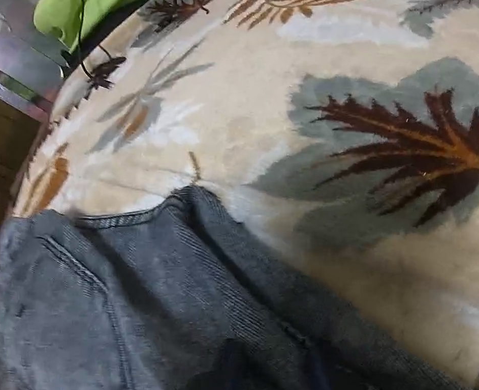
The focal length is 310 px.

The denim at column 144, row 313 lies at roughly 13.8 cm from the camera.
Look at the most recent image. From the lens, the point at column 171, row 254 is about 14.8 cm away.
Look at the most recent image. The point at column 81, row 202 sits 26.7 cm from the camera.
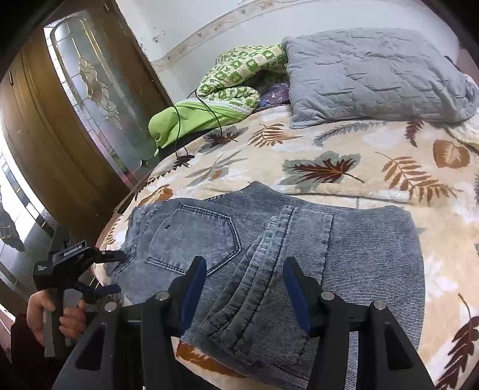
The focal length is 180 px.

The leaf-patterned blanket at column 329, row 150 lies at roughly 33.6 cm from the camera.
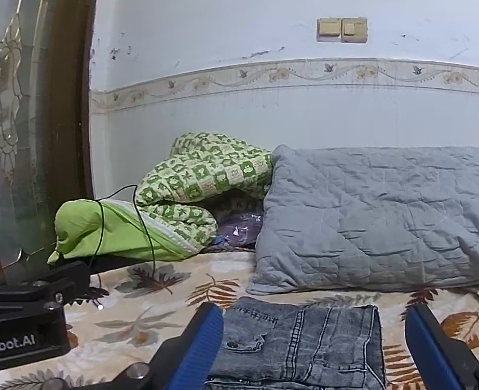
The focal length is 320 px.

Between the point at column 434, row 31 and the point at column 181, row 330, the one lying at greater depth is the point at column 434, row 31.
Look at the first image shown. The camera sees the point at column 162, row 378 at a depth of 11.4 cm.
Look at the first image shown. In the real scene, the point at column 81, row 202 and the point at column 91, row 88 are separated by 25.0 cm, point to point.
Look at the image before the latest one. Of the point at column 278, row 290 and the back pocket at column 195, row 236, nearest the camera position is the point at column 278, row 290.
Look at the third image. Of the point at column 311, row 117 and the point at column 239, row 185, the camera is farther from the point at column 311, row 117.
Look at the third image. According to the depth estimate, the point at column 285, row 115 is 107.4 cm from the camera.
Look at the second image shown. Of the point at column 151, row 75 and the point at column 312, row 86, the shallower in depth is the point at column 312, row 86.
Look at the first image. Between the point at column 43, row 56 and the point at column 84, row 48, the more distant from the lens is the point at column 43, row 56.
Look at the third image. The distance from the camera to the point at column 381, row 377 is 30.0 cm.
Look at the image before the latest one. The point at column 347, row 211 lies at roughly 19.7 cm from the camera.
